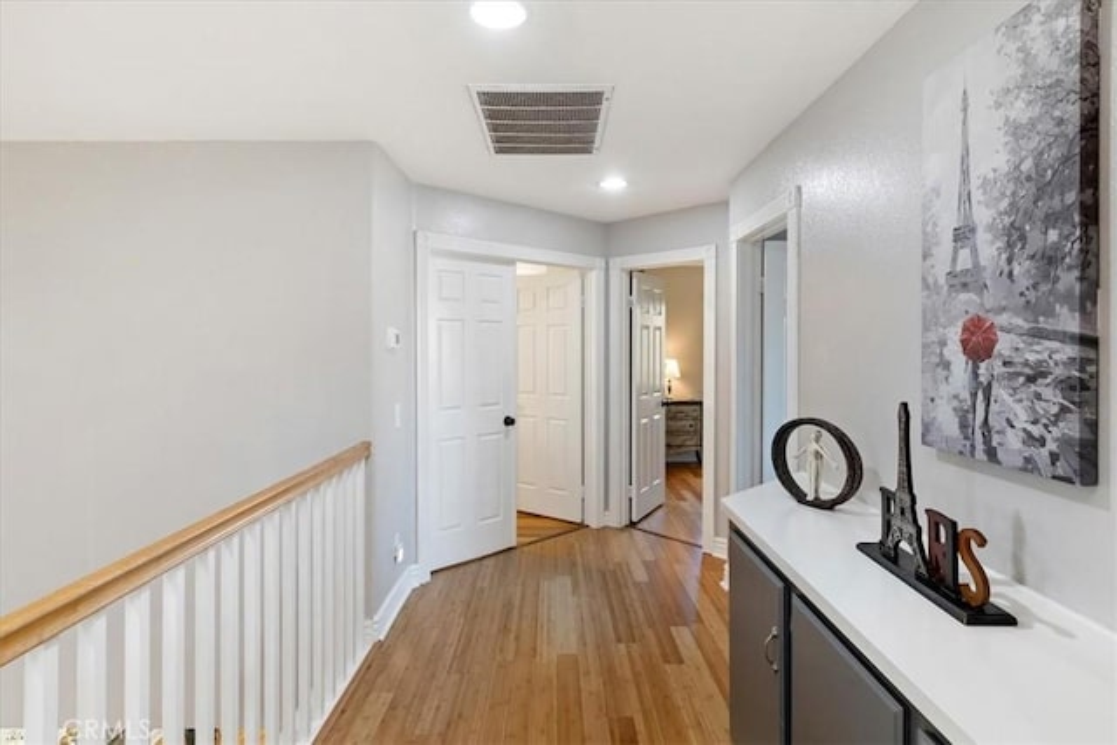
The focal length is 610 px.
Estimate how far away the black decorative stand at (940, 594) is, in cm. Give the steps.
Edge pixels: (856, 547), (1014, 626)
True size ≈ 34.7 cm
Size in pixels = √((1014 - 856)² + (626 - 547)²) = 177 px
Distance from the camera = focal length · true size / size in pixels = 610 · 34.7 / 177 = 119.6 cm
